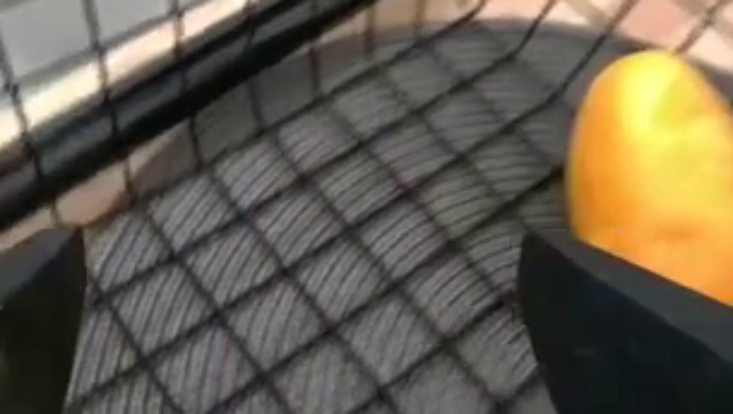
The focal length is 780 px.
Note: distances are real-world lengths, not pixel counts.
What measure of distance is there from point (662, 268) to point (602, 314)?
163mm

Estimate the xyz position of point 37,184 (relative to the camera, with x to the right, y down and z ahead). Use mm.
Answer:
(-114, -7, 257)

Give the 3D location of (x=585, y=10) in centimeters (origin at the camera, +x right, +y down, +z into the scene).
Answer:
(9.8, -9.0, 36.6)

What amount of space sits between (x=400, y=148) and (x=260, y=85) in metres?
0.06

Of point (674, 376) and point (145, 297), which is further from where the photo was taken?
point (145, 297)

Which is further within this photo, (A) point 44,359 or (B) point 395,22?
(B) point 395,22

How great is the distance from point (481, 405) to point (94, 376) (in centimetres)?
12.2

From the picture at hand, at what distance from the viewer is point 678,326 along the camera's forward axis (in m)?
0.08

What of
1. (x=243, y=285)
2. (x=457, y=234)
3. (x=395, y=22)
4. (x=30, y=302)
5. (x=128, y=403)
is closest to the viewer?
(x=30, y=302)

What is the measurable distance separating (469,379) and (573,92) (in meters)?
0.14

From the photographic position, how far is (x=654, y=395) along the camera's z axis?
0.09m

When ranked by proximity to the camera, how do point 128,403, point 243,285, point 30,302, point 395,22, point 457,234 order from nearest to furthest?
point 30,302 → point 128,403 → point 243,285 → point 457,234 → point 395,22

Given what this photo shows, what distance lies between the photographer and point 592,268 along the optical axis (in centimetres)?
9.7

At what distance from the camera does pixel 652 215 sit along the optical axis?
0.25m

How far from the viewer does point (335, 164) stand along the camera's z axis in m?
0.29

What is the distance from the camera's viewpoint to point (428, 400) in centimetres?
25.9

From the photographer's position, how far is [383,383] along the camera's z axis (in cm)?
25.8

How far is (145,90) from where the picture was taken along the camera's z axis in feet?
0.92

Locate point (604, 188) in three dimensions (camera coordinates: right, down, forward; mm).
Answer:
(74, -6, 260)

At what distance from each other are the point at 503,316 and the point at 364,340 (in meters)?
0.05

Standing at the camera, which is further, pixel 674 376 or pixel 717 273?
pixel 717 273

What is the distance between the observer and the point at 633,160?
25.9 centimetres

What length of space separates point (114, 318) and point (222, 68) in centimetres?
10.6
